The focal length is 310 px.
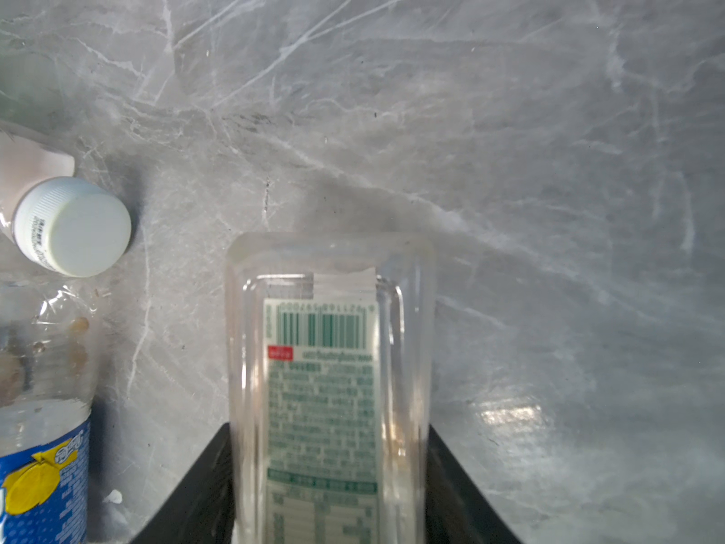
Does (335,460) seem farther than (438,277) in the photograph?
No

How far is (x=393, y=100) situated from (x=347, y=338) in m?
0.11

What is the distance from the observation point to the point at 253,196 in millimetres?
141

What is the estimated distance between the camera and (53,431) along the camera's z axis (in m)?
0.12

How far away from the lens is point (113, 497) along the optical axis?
0.498ft

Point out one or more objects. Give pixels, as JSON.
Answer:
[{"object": "clear flat-sided bottle", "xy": [326, 376]}]

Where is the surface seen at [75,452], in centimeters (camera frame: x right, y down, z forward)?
(-13.1, 7.8, 12.7)

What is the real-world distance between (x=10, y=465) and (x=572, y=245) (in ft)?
0.76

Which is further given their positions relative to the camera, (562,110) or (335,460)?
(562,110)

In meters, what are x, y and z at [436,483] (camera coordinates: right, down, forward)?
(0.017, 0.048, 0.078)

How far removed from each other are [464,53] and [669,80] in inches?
2.81

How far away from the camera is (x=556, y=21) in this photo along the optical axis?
0.413 ft

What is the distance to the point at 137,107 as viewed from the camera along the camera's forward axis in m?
0.15

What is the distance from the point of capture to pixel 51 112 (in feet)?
0.51

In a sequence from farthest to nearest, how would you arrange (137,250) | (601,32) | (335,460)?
(137,250) > (601,32) > (335,460)

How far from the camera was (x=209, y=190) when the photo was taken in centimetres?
14.3

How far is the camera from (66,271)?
4.66 inches

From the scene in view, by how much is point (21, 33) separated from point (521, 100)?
0.908 feet
